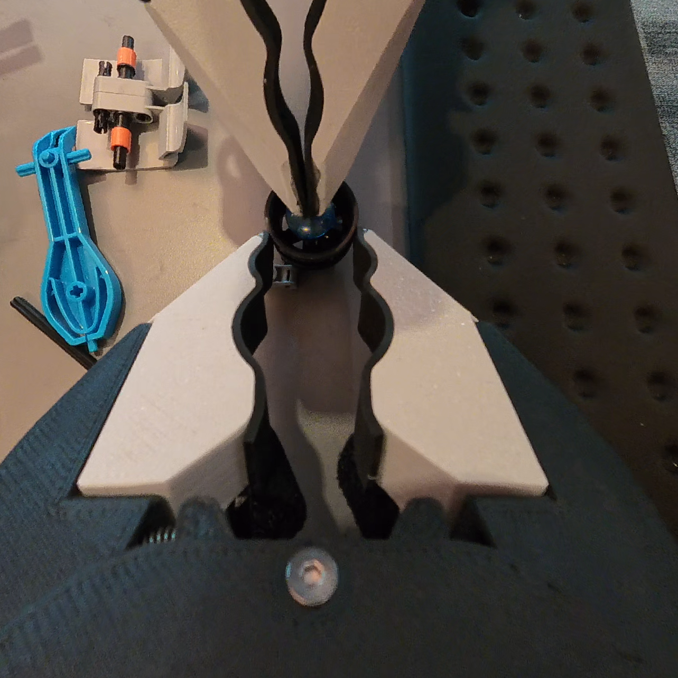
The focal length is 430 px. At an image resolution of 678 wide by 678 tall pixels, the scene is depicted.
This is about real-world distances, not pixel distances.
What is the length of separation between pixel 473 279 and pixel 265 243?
0.237ft

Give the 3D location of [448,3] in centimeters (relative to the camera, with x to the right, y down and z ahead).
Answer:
(4.5, -14.1, 16.2)

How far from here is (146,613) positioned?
1.96 inches

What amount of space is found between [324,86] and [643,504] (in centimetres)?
9.6

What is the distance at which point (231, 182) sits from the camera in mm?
168

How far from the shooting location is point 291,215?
13.1cm

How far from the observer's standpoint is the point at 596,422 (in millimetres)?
142

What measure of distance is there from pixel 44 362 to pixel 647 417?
0.206 metres

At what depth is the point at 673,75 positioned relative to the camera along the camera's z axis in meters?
1.441

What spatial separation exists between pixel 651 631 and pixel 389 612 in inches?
1.19

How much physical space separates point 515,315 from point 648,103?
0.342 ft

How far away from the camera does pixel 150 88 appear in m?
0.161

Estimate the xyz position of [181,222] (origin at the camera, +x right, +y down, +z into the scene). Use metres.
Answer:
(-0.065, -0.049, 0.165)

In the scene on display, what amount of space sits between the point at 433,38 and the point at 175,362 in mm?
164

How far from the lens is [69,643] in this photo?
1.87 inches

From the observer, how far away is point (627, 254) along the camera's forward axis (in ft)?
0.496

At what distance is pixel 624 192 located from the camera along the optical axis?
0.154 m

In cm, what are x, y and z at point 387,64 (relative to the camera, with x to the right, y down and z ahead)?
(1.0, -6.3, 8.9)
